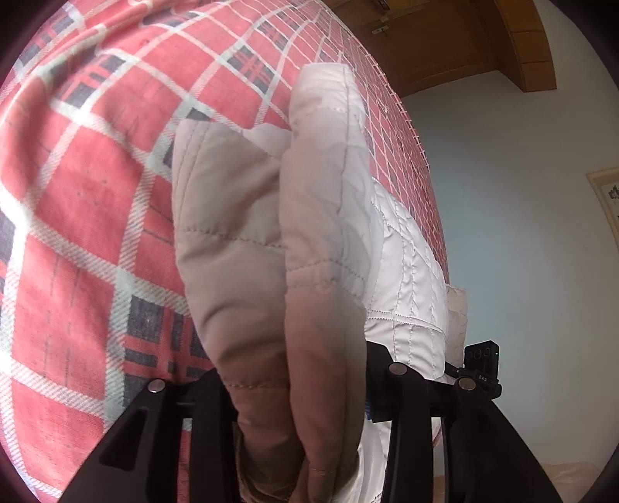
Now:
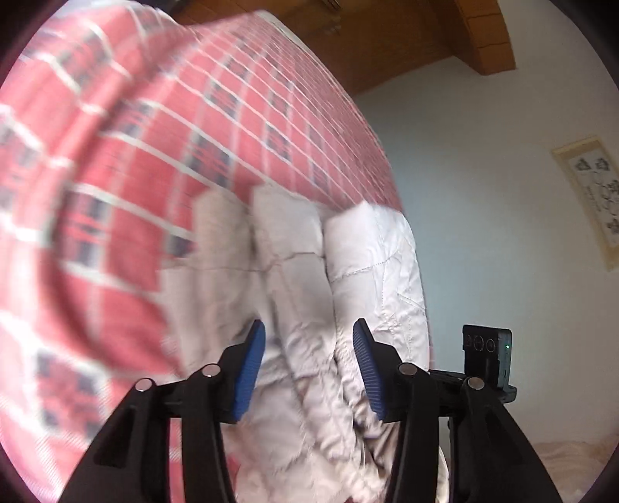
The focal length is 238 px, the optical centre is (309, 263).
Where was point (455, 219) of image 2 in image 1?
[486, 231]
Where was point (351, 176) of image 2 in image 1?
[393, 152]
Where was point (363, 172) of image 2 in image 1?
[405, 156]
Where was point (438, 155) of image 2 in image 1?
[475, 164]
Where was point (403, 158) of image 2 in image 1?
[440, 163]
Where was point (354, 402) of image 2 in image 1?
hidden
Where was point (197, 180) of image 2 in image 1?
[234, 74]
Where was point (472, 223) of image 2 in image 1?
[503, 237]
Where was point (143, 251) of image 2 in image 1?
[148, 107]
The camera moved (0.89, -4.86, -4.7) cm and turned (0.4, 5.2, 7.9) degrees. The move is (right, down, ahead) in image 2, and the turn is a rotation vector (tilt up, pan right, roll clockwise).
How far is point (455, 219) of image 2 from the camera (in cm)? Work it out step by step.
Same point in image 1: (486, 231)
Lens distortion: too large to triangulate
Depth by eye ≈ 121.4 cm
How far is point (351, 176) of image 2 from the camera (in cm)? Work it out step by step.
Same point in image 1: (393, 152)
Lens distortion: too large to triangulate
Depth by eye ≈ 45.5 cm
